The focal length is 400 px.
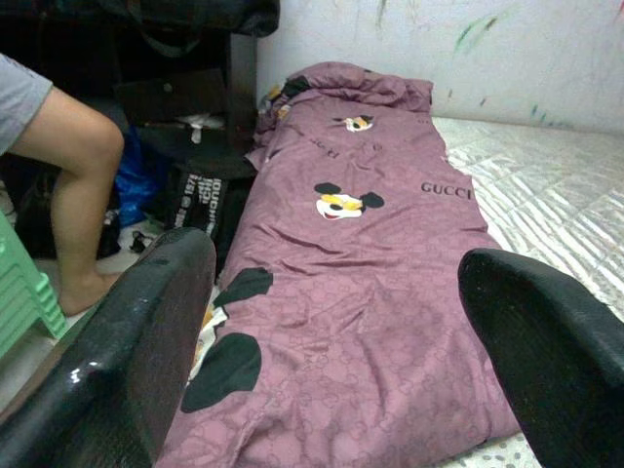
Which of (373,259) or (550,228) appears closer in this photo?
(373,259)

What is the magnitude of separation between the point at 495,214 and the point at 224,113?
72.3 centimetres

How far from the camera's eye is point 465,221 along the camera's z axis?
72.0 cm

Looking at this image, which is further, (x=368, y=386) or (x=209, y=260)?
(x=368, y=386)

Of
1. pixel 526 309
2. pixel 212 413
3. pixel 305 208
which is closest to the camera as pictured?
pixel 526 309

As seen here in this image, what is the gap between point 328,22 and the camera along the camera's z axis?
125.8 centimetres

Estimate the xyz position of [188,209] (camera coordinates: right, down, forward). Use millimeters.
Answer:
(-343, -63, 1087)

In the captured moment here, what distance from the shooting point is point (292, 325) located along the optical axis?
467mm

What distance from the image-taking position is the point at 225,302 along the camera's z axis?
51.7 centimetres

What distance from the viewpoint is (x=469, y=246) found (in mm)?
646

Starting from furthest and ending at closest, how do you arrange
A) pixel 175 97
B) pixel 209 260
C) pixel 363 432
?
1. pixel 175 97
2. pixel 363 432
3. pixel 209 260

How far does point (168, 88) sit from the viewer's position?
100.6 centimetres

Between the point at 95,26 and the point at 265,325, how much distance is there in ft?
2.890

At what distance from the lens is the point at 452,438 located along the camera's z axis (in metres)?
0.344

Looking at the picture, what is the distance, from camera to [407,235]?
665 mm

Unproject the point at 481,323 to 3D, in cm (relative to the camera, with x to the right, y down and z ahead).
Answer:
(4.0, 2.2, 9.3)

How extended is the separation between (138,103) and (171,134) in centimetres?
10.9

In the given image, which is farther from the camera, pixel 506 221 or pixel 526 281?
pixel 506 221

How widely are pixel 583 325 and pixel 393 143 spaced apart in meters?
0.991

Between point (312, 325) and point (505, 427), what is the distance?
22.2 cm

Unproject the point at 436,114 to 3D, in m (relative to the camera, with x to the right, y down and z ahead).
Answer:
(0.431, -0.414, 1.391)

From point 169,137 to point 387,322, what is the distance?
2.927 feet

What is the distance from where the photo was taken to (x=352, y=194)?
2.555ft
